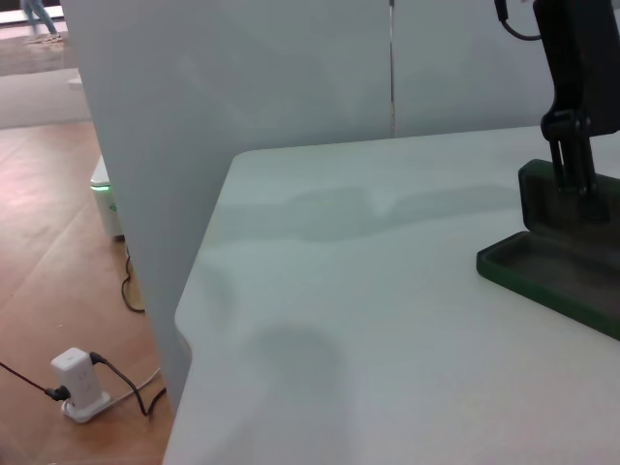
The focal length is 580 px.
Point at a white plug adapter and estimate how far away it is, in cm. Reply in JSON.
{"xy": [74, 368], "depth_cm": 133.7}
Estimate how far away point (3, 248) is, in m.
2.129
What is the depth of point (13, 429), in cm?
137.4
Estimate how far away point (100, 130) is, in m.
0.755
